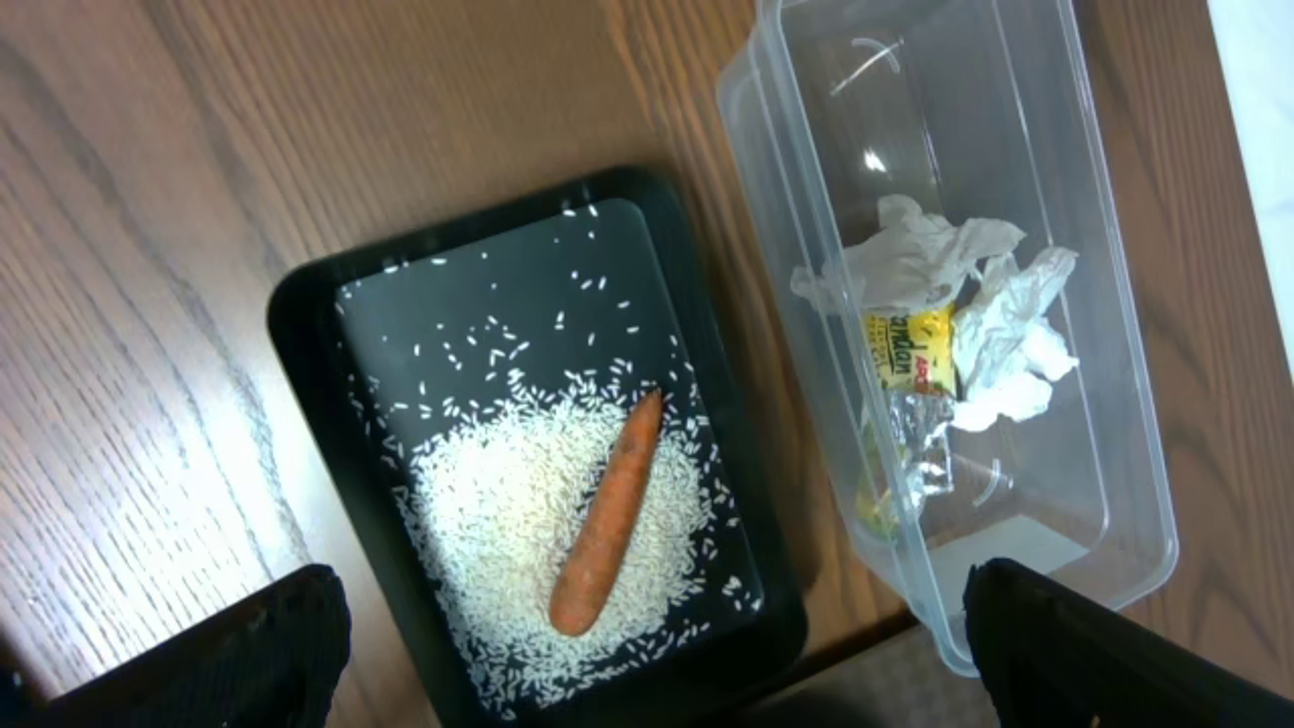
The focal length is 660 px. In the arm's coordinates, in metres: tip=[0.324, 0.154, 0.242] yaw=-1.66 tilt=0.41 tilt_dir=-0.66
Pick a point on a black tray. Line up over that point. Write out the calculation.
Black tray: pixel (415, 300)
Spot straight below the gripper: (538, 376)
Gap right in the picture ~ -0.059 m
Gap up in the picture ~ 0.039 m
Picture right, in the arm's axes = (cos(yaw), sin(yaw)) = (cos(-1.66), sin(-1.66)) = (-0.089, -0.996)
Picture up, in the arm's axes = (-sin(yaw), cos(yaw)) = (0.996, -0.089)
Move = gap right * picture right + gap up * picture up = -0.059 * (-0.089, -0.996) + 0.039 * (0.996, -0.089) = (0.044, 0.055) m
New position = tip + move = (0.324, 0.154) + (0.044, 0.055) = (0.368, 0.209) m
Length of the move = sqrt(0.044**2 + 0.055**2) = 0.070 m
Lined up before the move (within 0.02 m)? 0.070 >= 0.02, so no
